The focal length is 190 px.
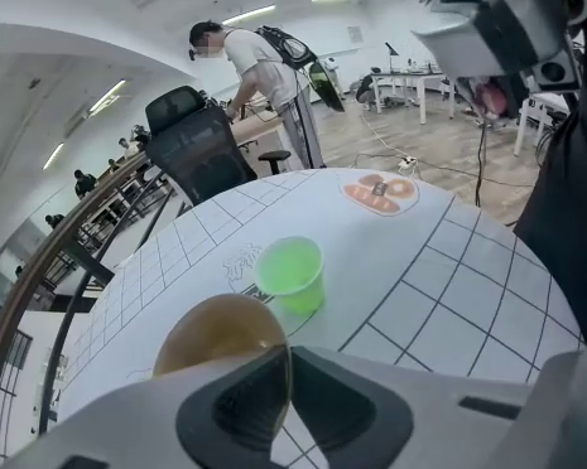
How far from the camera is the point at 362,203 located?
0.33m

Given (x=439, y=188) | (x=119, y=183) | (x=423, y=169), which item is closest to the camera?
(x=439, y=188)

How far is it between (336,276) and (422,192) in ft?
0.77

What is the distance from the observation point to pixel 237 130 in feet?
4.54

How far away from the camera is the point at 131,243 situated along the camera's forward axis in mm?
2788

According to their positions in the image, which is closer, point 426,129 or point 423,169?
point 423,169

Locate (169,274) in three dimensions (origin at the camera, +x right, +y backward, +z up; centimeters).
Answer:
(-26.1, -34.7, -7.9)

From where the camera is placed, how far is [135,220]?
10.475ft

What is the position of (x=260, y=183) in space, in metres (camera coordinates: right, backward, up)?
(-0.089, -0.512, 0.142)

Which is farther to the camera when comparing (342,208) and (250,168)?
(250,168)

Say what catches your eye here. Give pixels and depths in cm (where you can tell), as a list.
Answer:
- bowl (215, 330): 12.8 cm
- person (251, 63)
- black office chair (195, 139): 94.5 cm
- green cup (290, 272): 21.4 cm

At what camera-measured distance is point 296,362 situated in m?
0.09

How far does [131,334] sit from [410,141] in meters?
2.93

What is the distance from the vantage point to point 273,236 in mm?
335

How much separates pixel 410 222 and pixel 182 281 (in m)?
0.41

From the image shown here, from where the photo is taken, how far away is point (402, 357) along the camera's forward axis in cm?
15.0

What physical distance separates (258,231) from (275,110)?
1319 millimetres

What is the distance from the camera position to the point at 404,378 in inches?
2.23
